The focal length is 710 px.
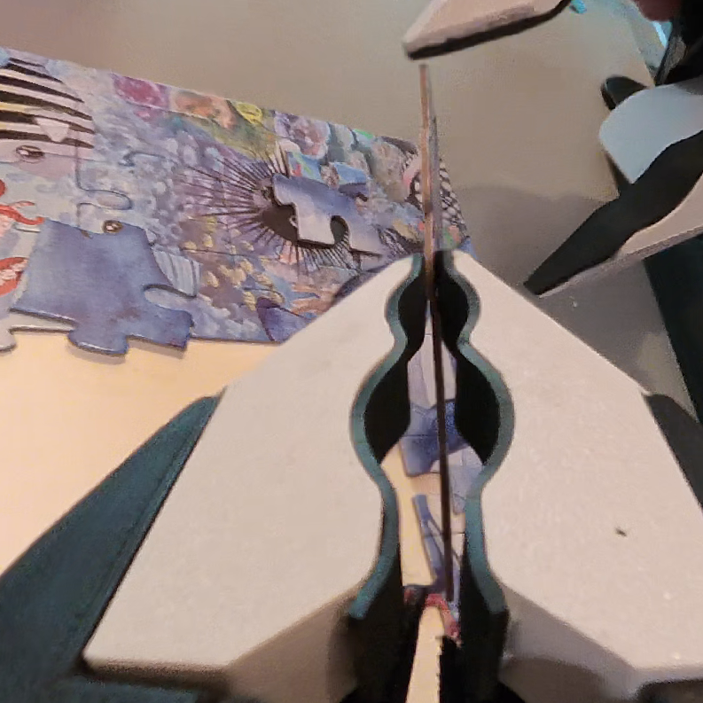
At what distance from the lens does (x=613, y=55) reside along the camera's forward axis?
1.627 ft

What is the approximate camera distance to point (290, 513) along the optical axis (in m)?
0.080

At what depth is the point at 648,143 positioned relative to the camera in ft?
0.620

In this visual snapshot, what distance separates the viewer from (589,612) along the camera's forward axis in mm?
66

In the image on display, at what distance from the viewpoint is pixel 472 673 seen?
0.651 feet

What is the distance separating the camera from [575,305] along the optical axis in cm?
31.3

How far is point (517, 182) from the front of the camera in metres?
0.350

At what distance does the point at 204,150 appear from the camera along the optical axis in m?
0.273
